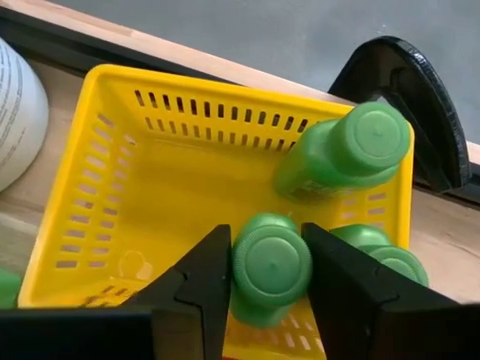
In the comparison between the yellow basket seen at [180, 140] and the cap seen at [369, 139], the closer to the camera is the cap.
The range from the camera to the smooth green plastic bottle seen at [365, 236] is 109 millimeters.
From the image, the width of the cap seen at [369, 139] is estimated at 25 millimeters.
